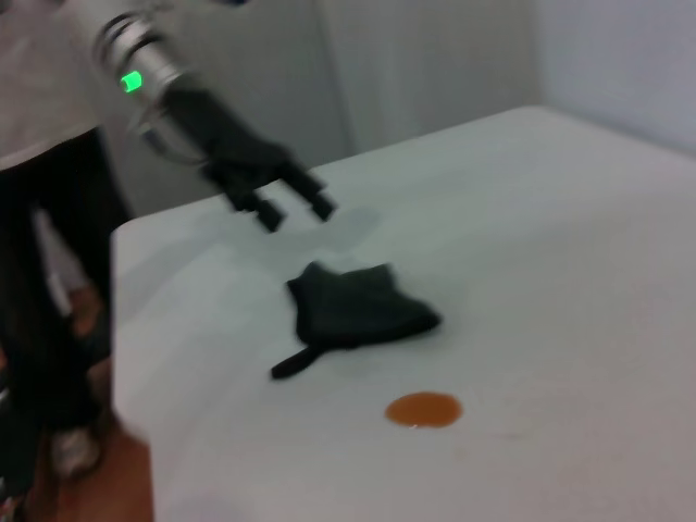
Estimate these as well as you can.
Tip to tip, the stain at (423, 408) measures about 5cm.
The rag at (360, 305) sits 52cm from the camera.
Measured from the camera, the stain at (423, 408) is 43cm away.
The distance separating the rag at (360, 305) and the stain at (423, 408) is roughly 12cm.
